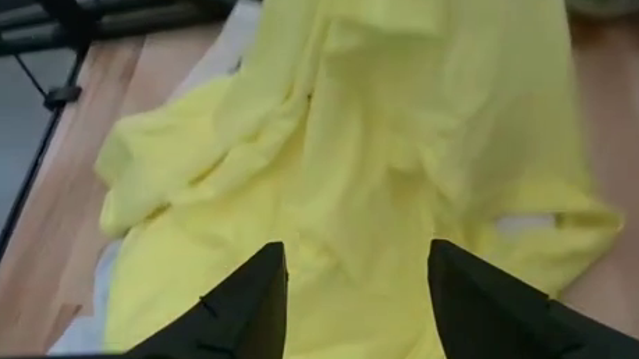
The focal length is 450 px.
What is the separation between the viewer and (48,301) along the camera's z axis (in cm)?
47.0

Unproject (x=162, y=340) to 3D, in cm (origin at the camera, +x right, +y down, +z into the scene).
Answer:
(-2.2, 2.2, 6.1)

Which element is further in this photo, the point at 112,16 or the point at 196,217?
the point at 112,16

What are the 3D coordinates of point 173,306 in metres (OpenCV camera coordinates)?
(-0.119, 0.104, 0.363)

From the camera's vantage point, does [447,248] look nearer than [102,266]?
Yes

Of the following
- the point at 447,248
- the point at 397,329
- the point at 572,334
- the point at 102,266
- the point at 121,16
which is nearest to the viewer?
the point at 572,334

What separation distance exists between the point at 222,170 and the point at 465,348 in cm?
36.0

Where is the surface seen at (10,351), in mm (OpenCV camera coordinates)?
(-317, 176, 452)

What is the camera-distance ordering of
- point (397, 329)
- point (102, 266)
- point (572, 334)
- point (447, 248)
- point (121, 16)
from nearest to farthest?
1. point (572, 334)
2. point (447, 248)
3. point (397, 329)
4. point (102, 266)
5. point (121, 16)

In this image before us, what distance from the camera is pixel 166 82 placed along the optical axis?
584mm

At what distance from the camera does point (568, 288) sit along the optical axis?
0.344 meters

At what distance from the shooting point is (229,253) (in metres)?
0.390

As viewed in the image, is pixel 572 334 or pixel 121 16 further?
pixel 121 16

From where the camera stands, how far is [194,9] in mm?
618

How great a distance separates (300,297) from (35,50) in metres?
0.617

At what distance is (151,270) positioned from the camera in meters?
0.393

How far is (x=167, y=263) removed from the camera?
0.395m

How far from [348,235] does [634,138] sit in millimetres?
265

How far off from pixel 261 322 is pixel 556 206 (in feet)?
1.087

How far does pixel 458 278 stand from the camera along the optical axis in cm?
8.8

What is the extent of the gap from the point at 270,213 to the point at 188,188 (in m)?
0.091

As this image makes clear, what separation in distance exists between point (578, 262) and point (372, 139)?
0.604ft

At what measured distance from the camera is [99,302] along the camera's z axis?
446mm
